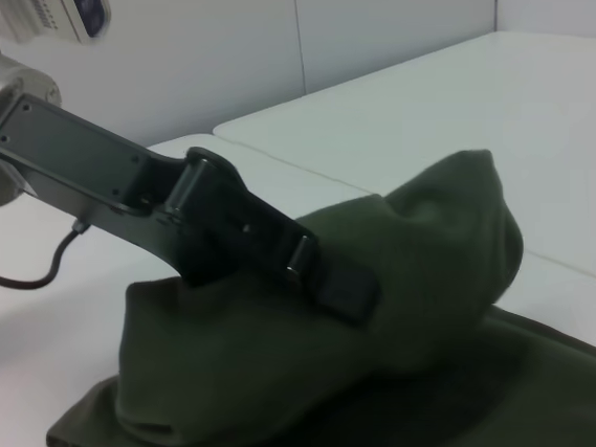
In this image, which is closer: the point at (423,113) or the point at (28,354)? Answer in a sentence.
Of the point at (423,113) and the point at (28,354), the one in front from the camera's view is the point at (28,354).
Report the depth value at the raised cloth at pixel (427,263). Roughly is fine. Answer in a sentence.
Looking through the camera, the raised cloth at pixel (427,263) is about 300 millimetres away.
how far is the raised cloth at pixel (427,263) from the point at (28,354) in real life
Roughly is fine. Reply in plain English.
Straight-line distance, the point at (28,354) to the raised cloth at pixel (427,263): 275 millimetres.
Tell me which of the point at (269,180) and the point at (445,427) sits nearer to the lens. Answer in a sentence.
When the point at (269,180) and the point at (445,427) are compared by distance to the camera, the closer is the point at (445,427).
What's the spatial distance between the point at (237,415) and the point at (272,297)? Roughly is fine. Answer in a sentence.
In the real scene, the point at (237,415) and the point at (272,297) are separated by 55 millimetres, point to point.
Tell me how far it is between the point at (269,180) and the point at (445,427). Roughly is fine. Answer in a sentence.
The distance of the point at (269,180) from the point at (445,427) is about 372 millimetres.
